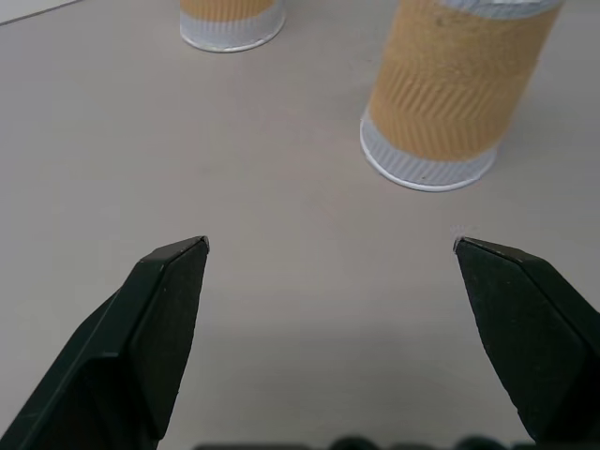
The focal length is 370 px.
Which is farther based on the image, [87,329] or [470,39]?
[470,39]

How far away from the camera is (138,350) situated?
6.0 centimetres

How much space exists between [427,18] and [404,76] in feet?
0.087

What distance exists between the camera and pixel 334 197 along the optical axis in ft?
0.630

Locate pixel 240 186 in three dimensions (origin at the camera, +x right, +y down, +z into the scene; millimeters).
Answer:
(-32, -22, 198)

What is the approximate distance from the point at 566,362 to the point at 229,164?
0.176 metres

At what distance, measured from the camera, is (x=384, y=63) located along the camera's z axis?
0.171m

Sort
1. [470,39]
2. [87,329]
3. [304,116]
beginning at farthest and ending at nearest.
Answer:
[304,116]
[470,39]
[87,329]

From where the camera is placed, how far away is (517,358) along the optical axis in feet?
0.247

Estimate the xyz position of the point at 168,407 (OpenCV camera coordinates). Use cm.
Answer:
(-2.6, 3.5, 7.1)

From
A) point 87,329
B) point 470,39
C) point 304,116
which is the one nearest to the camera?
point 87,329

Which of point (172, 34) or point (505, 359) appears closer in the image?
point (505, 359)

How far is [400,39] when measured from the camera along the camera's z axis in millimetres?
153

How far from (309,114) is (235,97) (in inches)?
1.94

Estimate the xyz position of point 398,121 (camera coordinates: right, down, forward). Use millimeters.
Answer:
(48, -52, 180)

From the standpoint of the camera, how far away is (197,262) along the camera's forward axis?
9.3 cm

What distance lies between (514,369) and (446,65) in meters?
0.117

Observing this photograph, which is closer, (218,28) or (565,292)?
(565,292)

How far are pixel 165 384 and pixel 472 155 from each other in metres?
0.170

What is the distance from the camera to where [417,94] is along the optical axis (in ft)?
0.528

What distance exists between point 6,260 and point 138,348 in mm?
170

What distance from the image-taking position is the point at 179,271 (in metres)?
0.079

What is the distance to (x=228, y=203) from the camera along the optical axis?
0.193m
